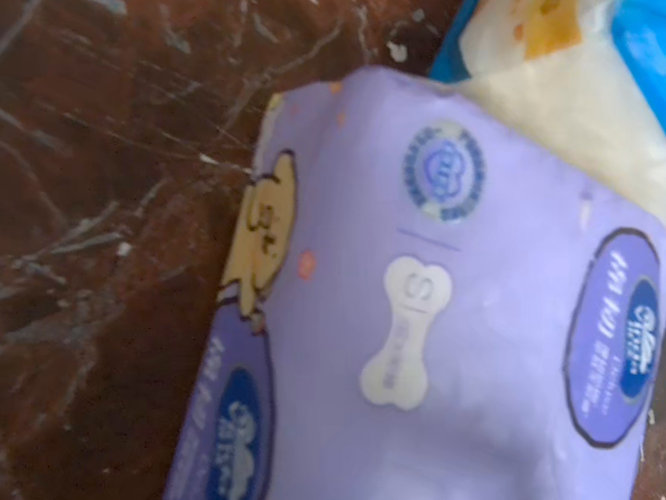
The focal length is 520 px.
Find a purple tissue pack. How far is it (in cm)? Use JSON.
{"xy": [413, 442], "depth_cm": 8.7}
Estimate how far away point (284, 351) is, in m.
0.089
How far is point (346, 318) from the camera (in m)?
0.087
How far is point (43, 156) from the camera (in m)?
0.100
